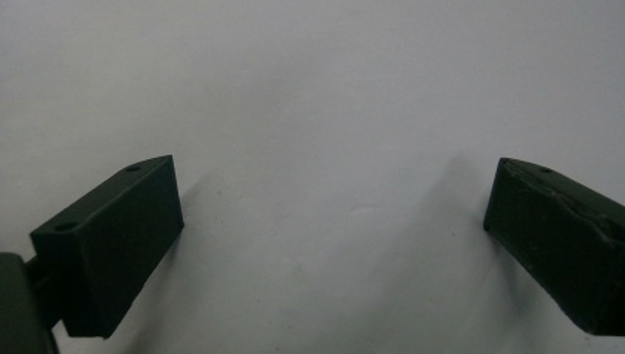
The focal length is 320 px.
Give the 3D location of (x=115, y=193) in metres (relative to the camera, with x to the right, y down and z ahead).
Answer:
(-0.041, 0.003, 0.066)

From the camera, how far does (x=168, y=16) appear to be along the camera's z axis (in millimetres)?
133

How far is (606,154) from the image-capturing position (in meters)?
0.113

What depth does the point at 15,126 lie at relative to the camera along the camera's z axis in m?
0.110

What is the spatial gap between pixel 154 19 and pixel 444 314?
6.00 inches

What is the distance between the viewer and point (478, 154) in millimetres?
111

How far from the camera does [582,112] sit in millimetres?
120

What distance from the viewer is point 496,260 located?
0.096 meters

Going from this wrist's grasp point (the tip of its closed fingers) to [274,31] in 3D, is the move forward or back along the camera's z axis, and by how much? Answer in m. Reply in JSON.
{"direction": "forward", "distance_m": 0.020}

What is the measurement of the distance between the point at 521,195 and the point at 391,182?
3.8cm

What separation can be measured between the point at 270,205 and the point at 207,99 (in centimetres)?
4.8

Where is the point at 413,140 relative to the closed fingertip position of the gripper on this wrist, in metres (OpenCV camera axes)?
(0.026, -0.015, 0.001)

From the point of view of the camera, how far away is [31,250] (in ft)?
0.307

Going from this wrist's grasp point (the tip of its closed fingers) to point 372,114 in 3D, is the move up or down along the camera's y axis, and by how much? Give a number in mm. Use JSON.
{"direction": "up", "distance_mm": 25}

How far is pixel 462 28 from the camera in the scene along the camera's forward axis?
0.136m

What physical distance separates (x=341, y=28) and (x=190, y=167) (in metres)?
0.083

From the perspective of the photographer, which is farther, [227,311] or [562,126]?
[562,126]

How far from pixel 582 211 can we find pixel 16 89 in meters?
0.174

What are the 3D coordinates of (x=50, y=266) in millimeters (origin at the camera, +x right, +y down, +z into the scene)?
(-46, 15, 55)

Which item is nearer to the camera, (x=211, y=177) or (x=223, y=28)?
(x=211, y=177)

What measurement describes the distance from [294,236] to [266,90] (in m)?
0.056

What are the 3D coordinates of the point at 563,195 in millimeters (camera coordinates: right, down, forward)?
(52, 4, 66)

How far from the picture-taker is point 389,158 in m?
0.109

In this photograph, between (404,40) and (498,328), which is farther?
(404,40)

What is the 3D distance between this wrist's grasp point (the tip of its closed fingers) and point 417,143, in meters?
0.030
